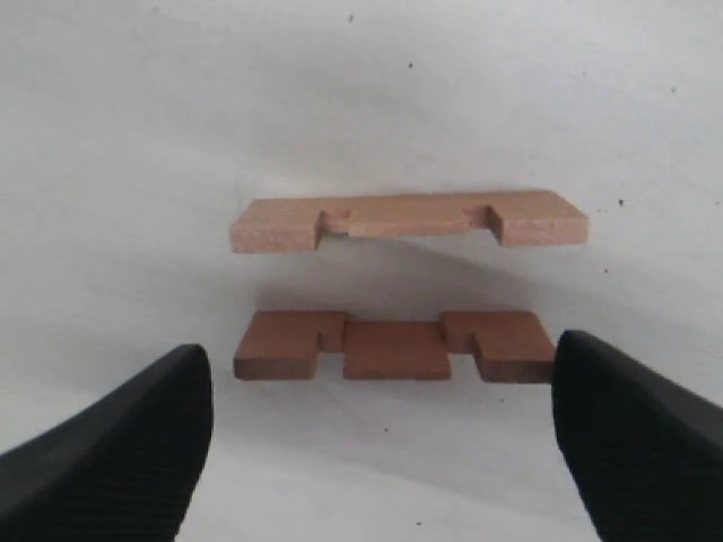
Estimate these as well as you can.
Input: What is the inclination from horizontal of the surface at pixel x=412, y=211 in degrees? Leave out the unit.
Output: 87
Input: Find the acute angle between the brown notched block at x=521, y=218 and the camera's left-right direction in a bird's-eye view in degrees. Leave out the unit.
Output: 1
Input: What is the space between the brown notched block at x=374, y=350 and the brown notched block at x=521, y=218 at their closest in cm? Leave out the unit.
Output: 3.0
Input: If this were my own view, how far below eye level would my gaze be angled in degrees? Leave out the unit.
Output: 69
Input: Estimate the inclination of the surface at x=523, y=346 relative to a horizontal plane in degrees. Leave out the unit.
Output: 89
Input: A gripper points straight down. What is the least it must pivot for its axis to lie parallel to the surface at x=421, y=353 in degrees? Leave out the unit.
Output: 3
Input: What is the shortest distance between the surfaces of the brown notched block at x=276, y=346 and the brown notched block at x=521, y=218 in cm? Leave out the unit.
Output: 2.6
